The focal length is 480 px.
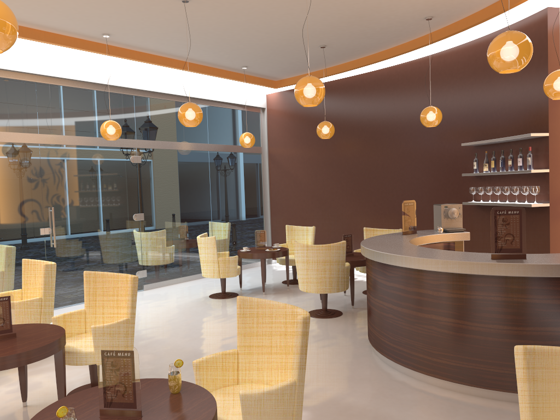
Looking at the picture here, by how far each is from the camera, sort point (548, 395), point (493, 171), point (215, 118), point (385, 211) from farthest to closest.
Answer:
point (215, 118), point (385, 211), point (493, 171), point (548, 395)

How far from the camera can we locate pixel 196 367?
298cm

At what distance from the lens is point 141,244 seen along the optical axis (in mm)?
8486

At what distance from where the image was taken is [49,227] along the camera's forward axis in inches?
286

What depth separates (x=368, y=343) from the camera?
5.26m

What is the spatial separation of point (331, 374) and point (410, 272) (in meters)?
1.19

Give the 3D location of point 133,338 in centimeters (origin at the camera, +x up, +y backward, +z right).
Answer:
(-112, -421, -127)

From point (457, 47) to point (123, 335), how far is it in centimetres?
636

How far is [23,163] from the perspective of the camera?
6993 mm

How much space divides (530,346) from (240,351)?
1.76m

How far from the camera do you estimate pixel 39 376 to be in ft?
15.3

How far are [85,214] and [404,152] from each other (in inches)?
214

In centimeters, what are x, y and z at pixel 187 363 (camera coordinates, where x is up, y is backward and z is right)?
(-154, -486, -92)

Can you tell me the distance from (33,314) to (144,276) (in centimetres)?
353

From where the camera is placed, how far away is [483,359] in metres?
3.80

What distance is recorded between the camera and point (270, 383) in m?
3.12

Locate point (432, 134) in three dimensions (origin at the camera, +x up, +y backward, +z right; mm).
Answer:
(1236, -7970, 2503)

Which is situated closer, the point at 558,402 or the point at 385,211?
the point at 558,402

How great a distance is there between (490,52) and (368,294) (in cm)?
258

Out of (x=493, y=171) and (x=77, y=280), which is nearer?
(x=493, y=171)

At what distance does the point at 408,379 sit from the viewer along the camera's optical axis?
427 cm

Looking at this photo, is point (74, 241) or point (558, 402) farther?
point (74, 241)

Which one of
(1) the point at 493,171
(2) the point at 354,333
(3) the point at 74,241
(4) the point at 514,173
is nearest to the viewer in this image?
(2) the point at 354,333
